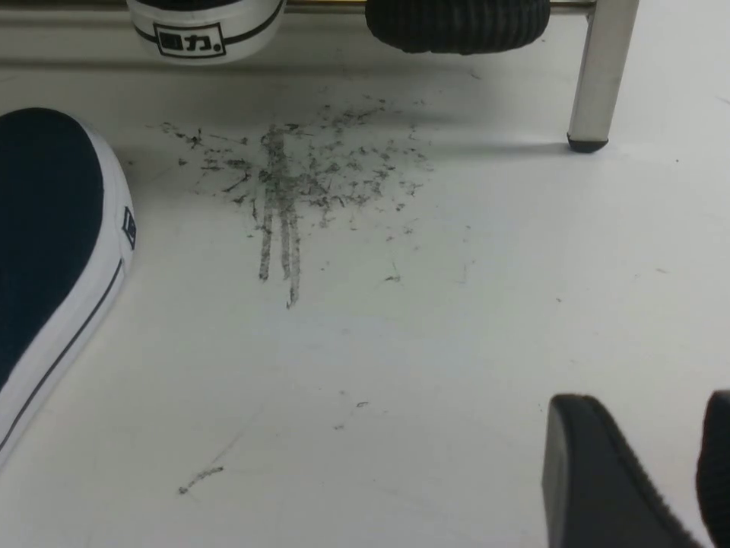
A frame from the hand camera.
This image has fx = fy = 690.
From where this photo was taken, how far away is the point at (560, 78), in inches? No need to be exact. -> 18
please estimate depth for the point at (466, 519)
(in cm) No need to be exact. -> 23
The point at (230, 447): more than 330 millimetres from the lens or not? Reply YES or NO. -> NO
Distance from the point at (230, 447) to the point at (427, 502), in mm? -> 75
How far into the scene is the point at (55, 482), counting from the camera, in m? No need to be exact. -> 0.25
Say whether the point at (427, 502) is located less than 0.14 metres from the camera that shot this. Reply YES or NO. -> NO
